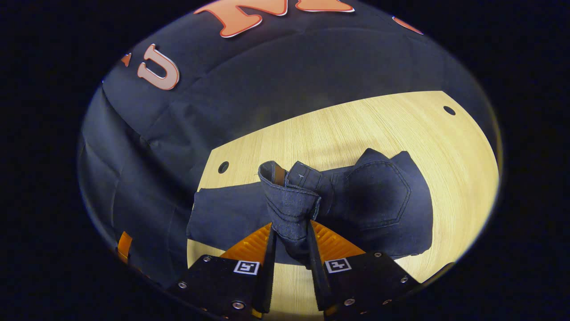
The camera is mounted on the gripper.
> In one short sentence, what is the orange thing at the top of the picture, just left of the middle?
It is a large orange letter with a pale outline.
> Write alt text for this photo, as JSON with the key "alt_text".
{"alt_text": "Fisheye view of a gripper with orange and black fingers at a dark denim garment lying on a light wooden surface."}
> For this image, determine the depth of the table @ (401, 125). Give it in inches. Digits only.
11.2
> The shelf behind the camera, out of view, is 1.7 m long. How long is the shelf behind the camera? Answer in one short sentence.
The shelf is 1.7 m long.
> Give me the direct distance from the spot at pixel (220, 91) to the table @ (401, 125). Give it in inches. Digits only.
22.3
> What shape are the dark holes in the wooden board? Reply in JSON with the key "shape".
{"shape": "round"}
